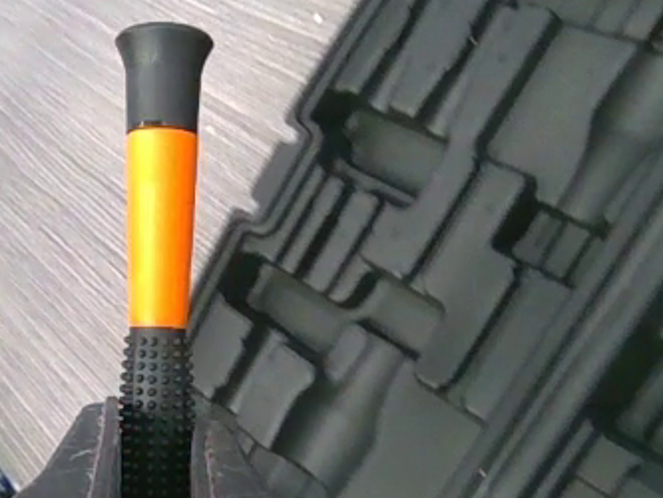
- How far does the camera sit from the small orange-and-black screwdriver at [160, 216]?
- 5.4 inches
- Tell me the distance from the camera to pixel [405, 455].
- 12.4 inches
- What is the distance between the camera and pixel [86, 461]?
- 4.4 inches
- distance from camera to pixel [464, 433]?
- 12.0 inches
- Which object lies further away from the lens, pixel [38, 423] or pixel [520, 285]?
- pixel [38, 423]
